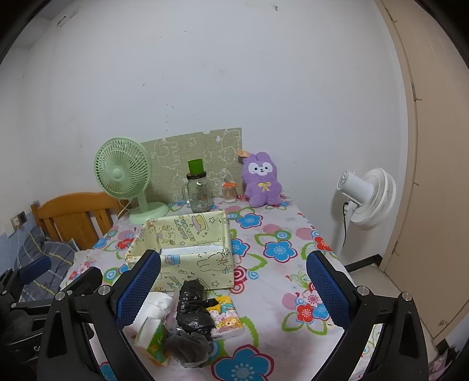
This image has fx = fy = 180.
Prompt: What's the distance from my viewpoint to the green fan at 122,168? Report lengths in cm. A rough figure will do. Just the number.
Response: 48

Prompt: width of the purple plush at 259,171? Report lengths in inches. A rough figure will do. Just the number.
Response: 5

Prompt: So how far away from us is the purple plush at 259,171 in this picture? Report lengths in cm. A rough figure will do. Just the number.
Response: 64

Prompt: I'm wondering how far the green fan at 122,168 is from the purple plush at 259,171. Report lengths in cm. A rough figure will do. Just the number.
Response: 47

